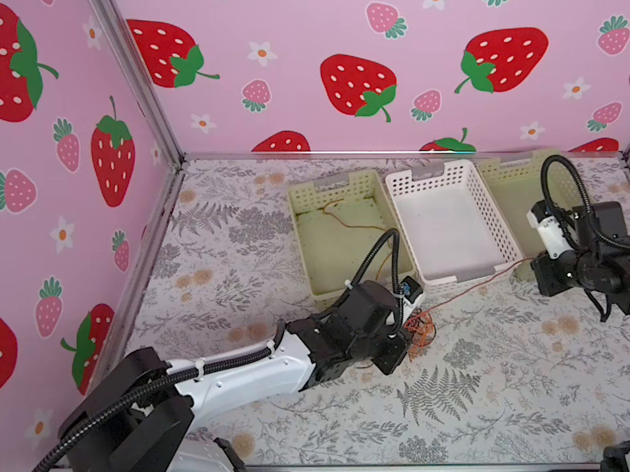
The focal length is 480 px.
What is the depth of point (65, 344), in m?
0.838
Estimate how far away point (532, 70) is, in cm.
109.0
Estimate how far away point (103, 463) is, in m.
0.431
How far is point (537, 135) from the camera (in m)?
1.227
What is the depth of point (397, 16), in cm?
99.2
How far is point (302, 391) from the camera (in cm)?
60.6
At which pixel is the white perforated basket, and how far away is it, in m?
(448, 230), 1.066 m
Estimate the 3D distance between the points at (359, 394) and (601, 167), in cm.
82.3
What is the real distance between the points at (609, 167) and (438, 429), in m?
0.789
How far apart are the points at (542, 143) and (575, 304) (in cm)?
45.5
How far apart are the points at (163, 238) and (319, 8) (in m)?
0.609
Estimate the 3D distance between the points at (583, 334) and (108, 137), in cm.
103.0
